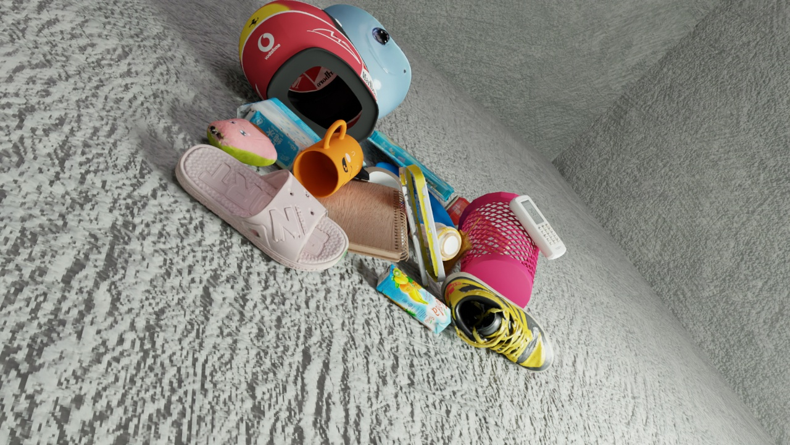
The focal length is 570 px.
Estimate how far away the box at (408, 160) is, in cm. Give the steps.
Edge pixels: (370, 136), (450, 198)
Actual size parallel to the image plane ~ 22.6 cm
Apparent size = sqrt((450 - 370)**2 + (198 - 136)**2) = 101 px
Distance = focal length * actual size / apparent size = 570 * 22.6 / 101 = 127.5 cm
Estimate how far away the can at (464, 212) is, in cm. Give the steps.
Edge pixels: (512, 193), (459, 253)
Actual size parallel to the image plane ~ 18.4 cm
Apparent size = sqrt((512 - 459)**2 + (253 - 193)**2) = 80 px
Distance = focal length * actual size / apparent size = 570 * 18.4 / 80 = 131.1 cm
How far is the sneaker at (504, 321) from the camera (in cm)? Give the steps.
Edge pixels: (442, 288), (552, 362)
Actual size parallel to the image plane ~ 21.8 cm
Apparent size = sqrt((552 - 442)**2 + (362 - 288)**2) = 133 px
Distance = focal length * actual size / apparent size = 570 * 21.8 / 133 = 93.4 cm
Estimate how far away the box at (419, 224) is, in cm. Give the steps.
Edge pixels: (411, 164), (434, 282)
Actual size parallel to the image plane ~ 19.9 cm
Apparent size = sqrt((434 - 411)**2 + (282 - 164)**2) = 120 px
Distance = focal length * actual size / apparent size = 570 * 19.9 / 120 = 94.5 cm
